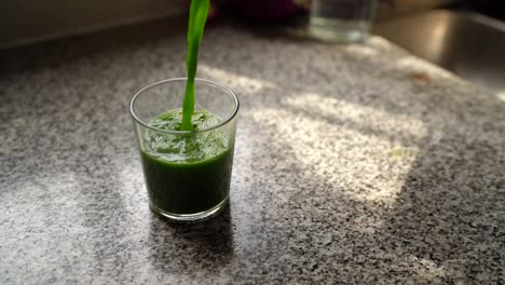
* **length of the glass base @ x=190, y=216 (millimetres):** 57
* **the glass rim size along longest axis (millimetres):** 80
